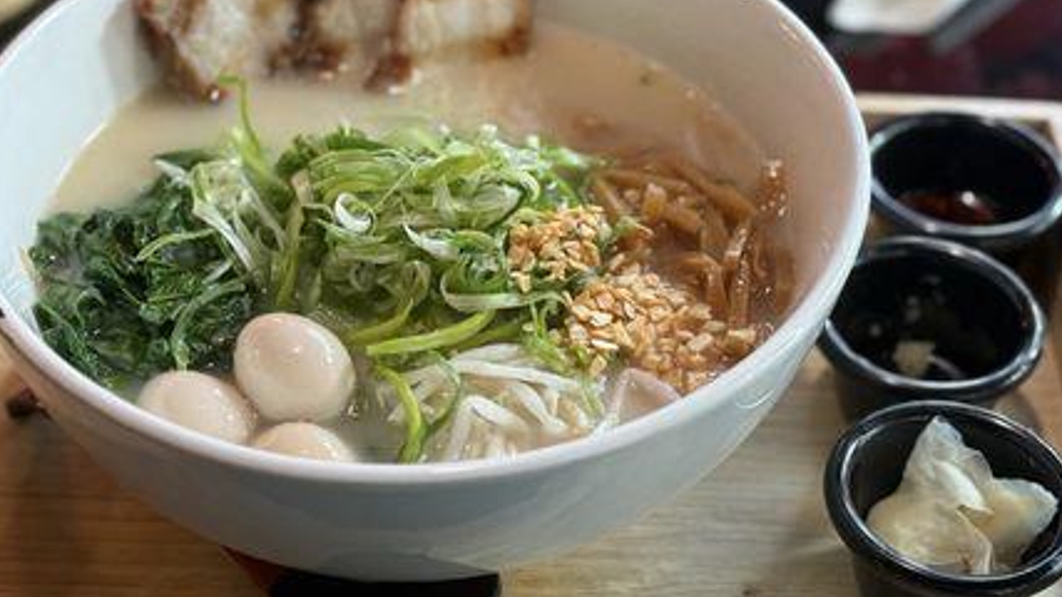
Q: How wide must the gripper open to fit around the black sauce dish at [933, 314] in centimetres? Roughly is fine.
A: 6
Q: What's the distance to the black sauce dish at [933, 314] from the camera position in centimetres? Roughly is fine.
A: 65
Q: How much distance separates the camera from the bowl of ramen at [414, 227] in centimetres? Roughly is fine.
A: 59
